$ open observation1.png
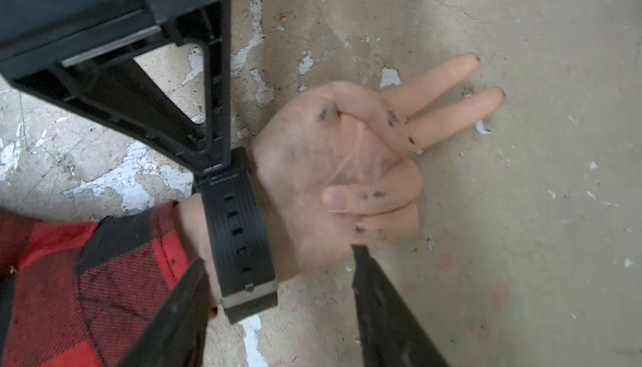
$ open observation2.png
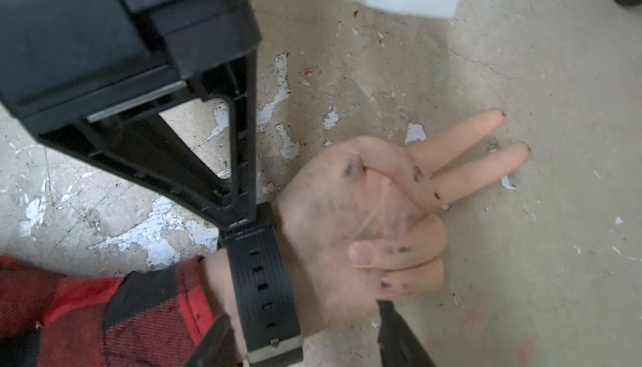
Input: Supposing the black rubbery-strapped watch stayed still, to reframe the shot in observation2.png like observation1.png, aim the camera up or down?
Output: down
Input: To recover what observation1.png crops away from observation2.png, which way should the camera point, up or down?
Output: up
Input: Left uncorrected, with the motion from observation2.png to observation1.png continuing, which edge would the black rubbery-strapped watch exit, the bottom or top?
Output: top
